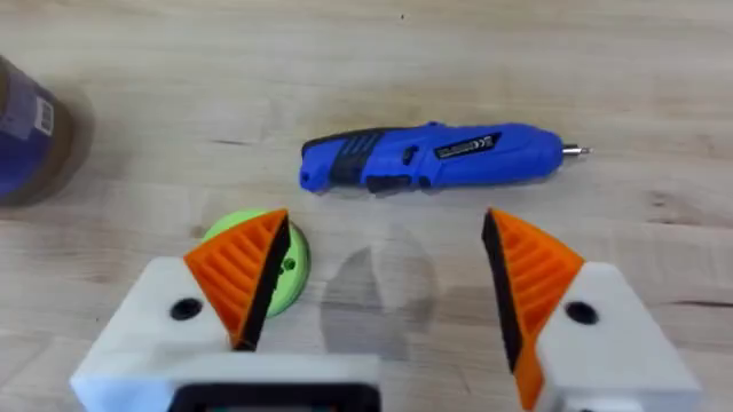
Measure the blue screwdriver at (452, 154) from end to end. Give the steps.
Actual span ≈ 22.3 cm
Edge pixels: (300, 167), (573, 145)
Span in pixels = √((573 - 300)² + (167 - 145)²) = 274 px
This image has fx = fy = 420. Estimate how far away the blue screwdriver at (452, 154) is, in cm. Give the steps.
Distance from the camera = focal length × actual span / span in pixels = 420 × 22.3 / 274 = 34.2 cm
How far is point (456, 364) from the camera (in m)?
0.314
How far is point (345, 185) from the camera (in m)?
0.346
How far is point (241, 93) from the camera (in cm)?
39.9
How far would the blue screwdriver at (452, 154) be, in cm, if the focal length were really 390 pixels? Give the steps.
Distance from the camera = focal length × actual span / span in pixels = 390 × 22.3 / 274 = 31.7 cm
